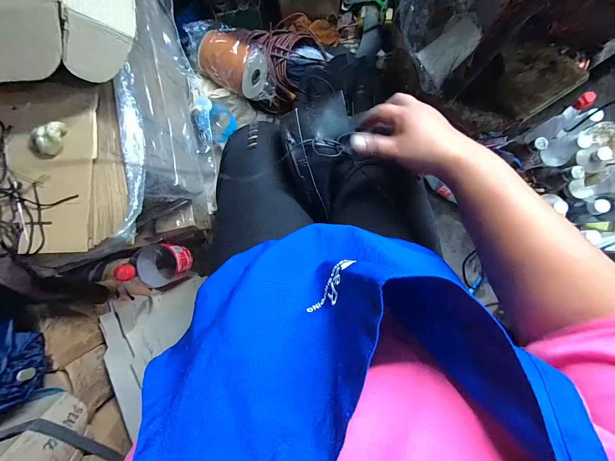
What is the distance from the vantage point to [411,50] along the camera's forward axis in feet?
1.554

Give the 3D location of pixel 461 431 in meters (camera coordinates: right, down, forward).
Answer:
(0.072, 0.094, 0.127)

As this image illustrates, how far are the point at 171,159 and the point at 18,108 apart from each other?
0.190 m

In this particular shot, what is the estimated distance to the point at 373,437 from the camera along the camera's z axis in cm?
13.3

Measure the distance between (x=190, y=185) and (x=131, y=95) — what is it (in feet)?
0.614

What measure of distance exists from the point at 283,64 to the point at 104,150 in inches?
21.17

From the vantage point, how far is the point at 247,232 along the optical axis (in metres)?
0.370

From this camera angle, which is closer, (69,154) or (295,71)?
(69,154)

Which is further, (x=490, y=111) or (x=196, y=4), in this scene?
(x=196, y=4)

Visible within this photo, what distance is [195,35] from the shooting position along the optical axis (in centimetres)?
66.5

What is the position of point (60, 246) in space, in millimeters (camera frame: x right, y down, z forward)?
(-310, 20, 340)

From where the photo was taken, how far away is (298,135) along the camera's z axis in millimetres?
341

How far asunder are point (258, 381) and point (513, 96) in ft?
1.975

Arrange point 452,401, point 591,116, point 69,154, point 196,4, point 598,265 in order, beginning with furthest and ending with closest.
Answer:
point 196,4
point 591,116
point 69,154
point 598,265
point 452,401

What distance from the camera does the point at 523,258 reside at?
0.796 feet

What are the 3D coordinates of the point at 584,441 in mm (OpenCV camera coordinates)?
(122, 93, 119)

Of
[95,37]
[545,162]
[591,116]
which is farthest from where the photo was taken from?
[545,162]

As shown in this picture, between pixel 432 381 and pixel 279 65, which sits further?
pixel 279 65

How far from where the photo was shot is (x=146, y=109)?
1.383ft

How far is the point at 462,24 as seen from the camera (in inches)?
17.59

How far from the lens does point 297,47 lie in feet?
2.419

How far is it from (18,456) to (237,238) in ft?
1.254

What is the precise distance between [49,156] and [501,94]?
0.701m
